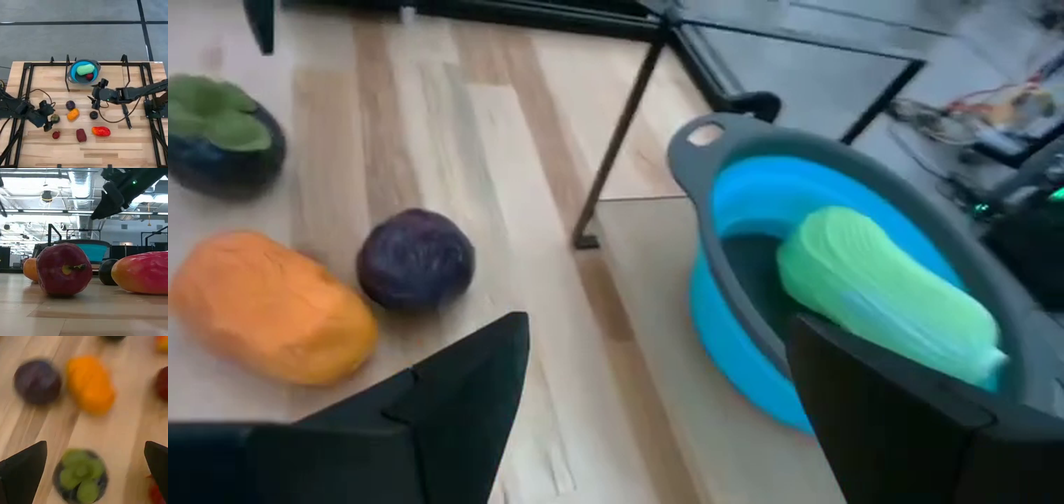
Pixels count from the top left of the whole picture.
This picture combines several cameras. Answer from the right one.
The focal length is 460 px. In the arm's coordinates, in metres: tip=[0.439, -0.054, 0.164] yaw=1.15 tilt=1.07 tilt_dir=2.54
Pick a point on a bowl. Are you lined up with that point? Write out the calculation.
Bowl: at (728, 302)
Where the gripper would land if it went straight down: (532, 491)
Offset right in the image ~ 0.056 m
Offset up in the image ~ 0.054 m
Image right, in the arm's axes = (cos(yaw), sin(yaw)) = (cos(1.15), sin(1.15)) = (0.408, 0.913)
Image up, in the arm's axes = (-sin(yaw), cos(yaw)) = (-0.913, 0.408)
Move = offset right * image right + offset up * image up = 0.056 * (0.408, 0.913) + 0.054 * (-0.913, 0.408) = (-0.026, 0.073) m
Target = tip + move = (0.439, -0.054) + (-0.026, 0.073) = (0.413, 0.019) m
Length of the move = sqrt((-0.026)**2 + 0.073**2) = 0.077 m
Lined up (within 0.02 m)? 0.077 >= 0.02, so no
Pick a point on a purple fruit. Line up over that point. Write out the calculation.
Purple fruit: at (416, 259)
Where the gripper would land if it went straight down: (532, 491)
Offset right in the image ~ -0.083 m
Offset up in the image ~ 0.097 m
Image right, in the arm's axes = (cos(yaw), sin(yaw)) = (cos(1.15), sin(1.15)) = (0.408, 0.913)
Image up, in the arm's axes = (-sin(yaw), cos(yaw)) = (-0.913, 0.408)
Move = offset right * image right + offset up * image up = -0.083 * (0.408, 0.913) + 0.097 * (-0.913, 0.408) = (-0.122, -0.036) m
Target = tip + move = (0.439, -0.054) + (-0.122, -0.036) = (0.317, -0.090) m
Length of the move = sqrt((-0.122)**2 + (-0.036)**2) = 0.127 m
Lined up before the move (within 0.02 m)? 0.127 >= 0.02, so no
